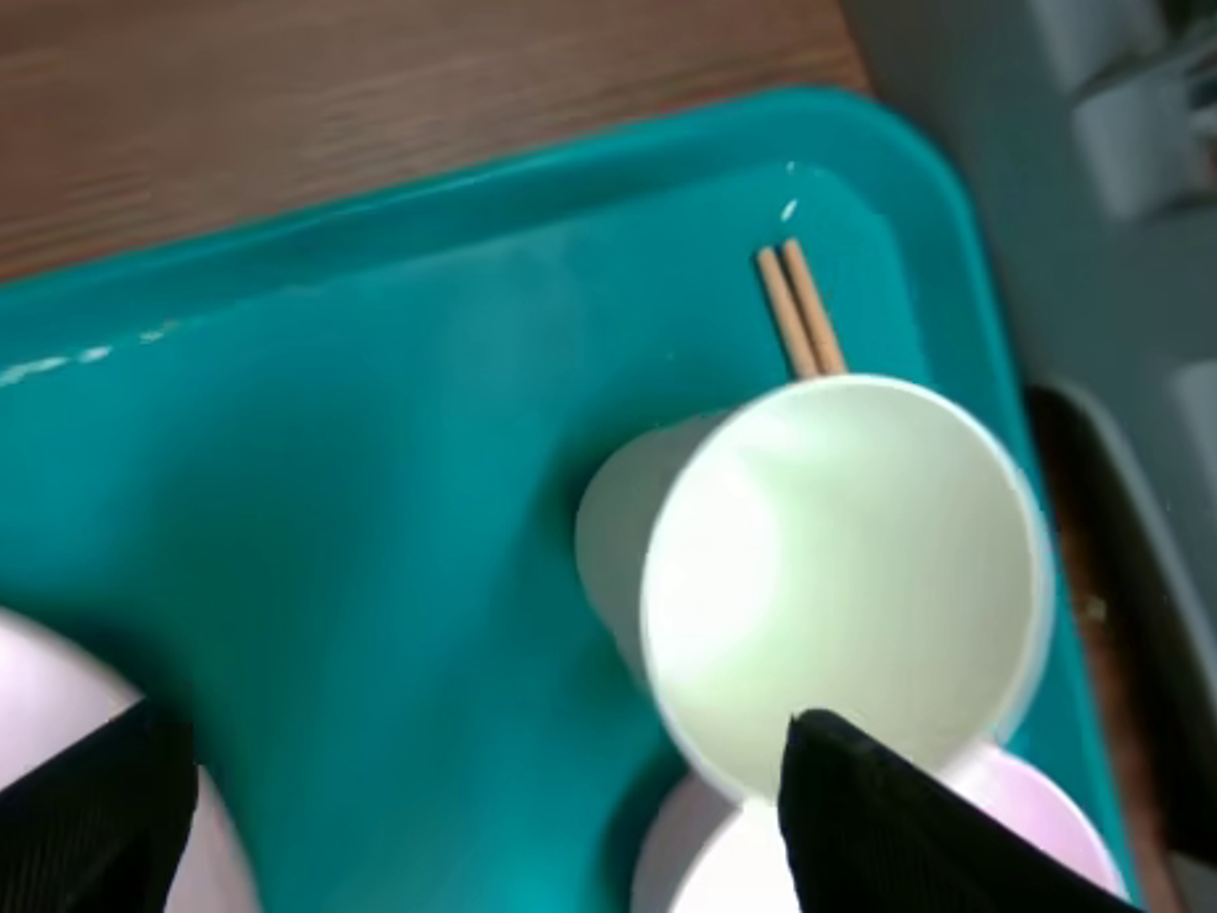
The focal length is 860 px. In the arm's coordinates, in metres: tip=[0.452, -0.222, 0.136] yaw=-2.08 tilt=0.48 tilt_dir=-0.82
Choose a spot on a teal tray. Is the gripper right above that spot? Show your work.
Teal tray: pixel (234, 445)
Where the gripper would land: (408, 566)
Error right in the picture ≈ -0.045 m
Error up in the picture ≈ 0.032 m
Picture right, in the arm's axes = (cos(yaw), sin(yaw)) = (cos(-2.08), sin(-2.08)) = (-0.487, -0.873)
Picture up, in the arm's axes = (-sin(yaw), cos(yaw)) = (0.873, -0.487)
Move = error right × picture right + error up × picture up = -0.045 × (-0.487, -0.873) + 0.032 × (0.873, -0.487) = (0.050, 0.024) m
New position = tip + move = (0.452, -0.222) + (0.050, 0.024) = (0.502, -0.198) m
Length of the move = √(0.050² + 0.024²) = 0.055 m
Lined up (within 0.02 m)? 0.055 ≥ 0.02, so no
